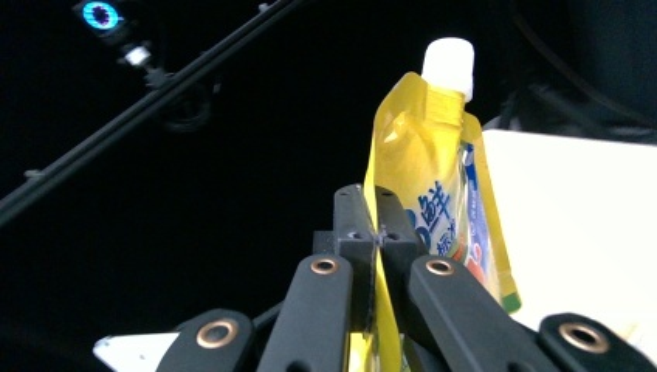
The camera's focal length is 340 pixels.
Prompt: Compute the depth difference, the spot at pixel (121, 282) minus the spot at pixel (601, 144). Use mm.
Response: 532

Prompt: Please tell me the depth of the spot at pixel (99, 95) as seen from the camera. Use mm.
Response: 823

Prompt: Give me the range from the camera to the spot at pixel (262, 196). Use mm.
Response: 1033

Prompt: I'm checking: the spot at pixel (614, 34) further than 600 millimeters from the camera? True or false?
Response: true

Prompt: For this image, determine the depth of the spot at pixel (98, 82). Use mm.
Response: 816

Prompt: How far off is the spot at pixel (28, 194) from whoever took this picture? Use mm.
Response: 786

